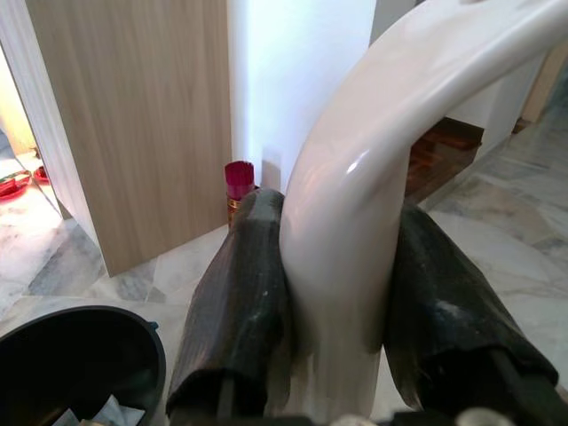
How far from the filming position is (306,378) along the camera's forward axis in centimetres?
7.1

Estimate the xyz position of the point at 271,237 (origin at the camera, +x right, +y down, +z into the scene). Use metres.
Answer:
(-0.003, 0.005, 0.067)

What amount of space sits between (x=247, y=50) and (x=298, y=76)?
192mm

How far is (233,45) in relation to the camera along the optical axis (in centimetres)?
98.1

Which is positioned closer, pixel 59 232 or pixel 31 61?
pixel 31 61

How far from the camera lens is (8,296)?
949 millimetres

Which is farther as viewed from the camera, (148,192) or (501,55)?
(148,192)

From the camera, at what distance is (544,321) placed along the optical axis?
952 mm

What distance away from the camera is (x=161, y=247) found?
3.615ft

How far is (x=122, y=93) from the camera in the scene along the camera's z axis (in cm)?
84.7

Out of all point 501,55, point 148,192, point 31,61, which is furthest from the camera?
point 148,192

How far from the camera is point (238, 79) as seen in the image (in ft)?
3.321

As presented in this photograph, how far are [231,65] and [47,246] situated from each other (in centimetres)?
80.3

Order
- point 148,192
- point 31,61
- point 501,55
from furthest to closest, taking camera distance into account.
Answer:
1. point 148,192
2. point 31,61
3. point 501,55

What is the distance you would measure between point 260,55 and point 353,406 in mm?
957

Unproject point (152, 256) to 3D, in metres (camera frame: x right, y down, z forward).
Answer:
(-0.408, 0.144, 1.088)

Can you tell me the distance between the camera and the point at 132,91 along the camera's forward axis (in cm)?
86.0

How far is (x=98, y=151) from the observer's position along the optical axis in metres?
0.859

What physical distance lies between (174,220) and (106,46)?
504mm

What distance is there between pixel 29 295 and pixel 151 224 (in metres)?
0.361

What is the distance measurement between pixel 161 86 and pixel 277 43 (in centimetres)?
31.3

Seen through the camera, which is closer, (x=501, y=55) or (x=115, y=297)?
(x=501, y=55)

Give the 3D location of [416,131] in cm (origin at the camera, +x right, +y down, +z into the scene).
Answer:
(2.5, -1.5, 6.7)
